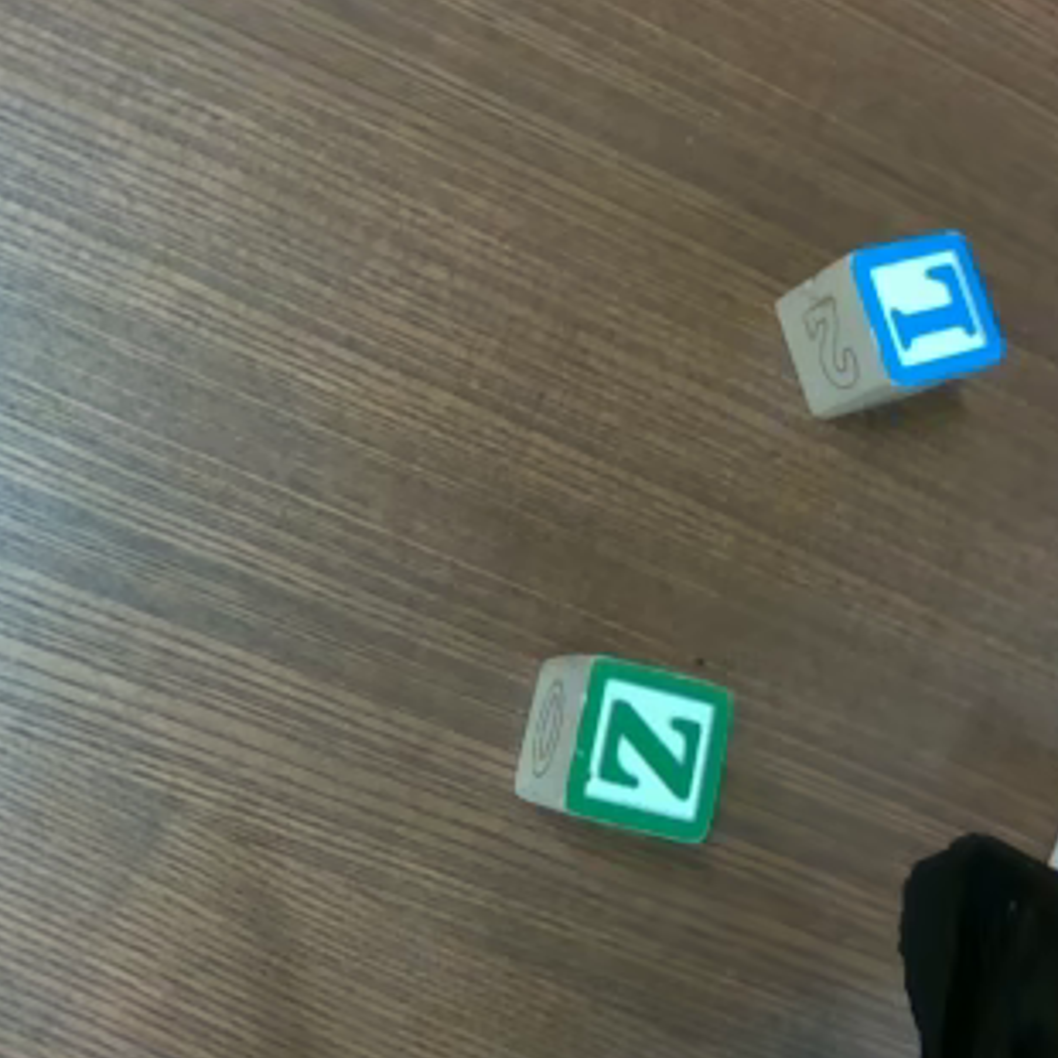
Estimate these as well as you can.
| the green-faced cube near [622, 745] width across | 3.8 cm |
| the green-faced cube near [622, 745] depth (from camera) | 20.8 cm |
